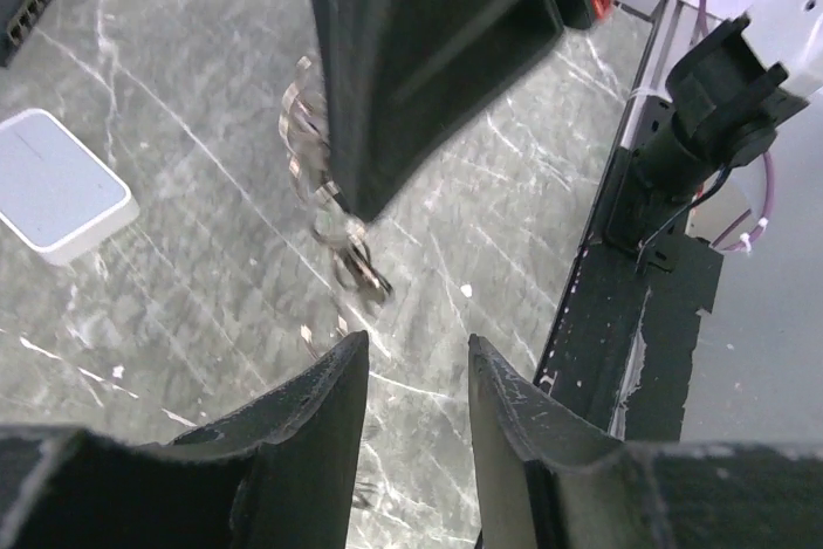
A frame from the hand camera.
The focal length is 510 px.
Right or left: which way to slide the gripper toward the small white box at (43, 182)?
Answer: Left.
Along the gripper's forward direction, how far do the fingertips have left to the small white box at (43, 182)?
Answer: Approx. 18.2 cm.
